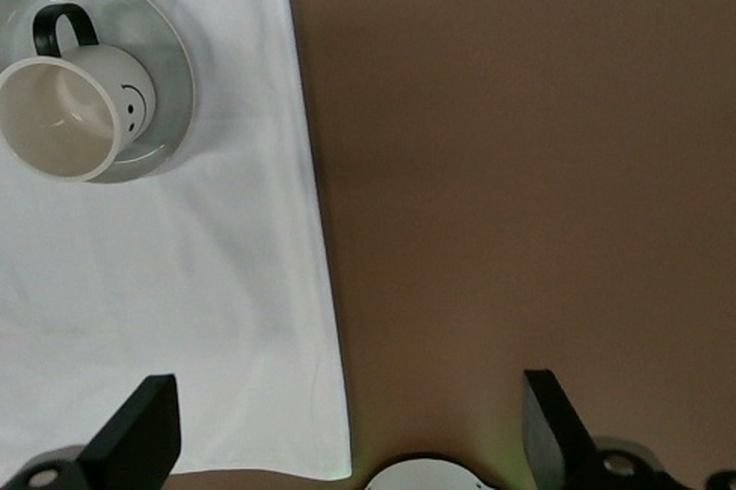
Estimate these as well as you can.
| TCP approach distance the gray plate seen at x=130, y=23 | 33.6 cm |
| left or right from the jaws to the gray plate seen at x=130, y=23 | Left |
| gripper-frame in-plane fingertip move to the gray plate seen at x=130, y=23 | 20.0 cm left; 14.3 cm up |
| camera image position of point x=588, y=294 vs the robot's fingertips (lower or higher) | Higher |
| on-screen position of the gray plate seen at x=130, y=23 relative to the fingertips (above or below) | Above |
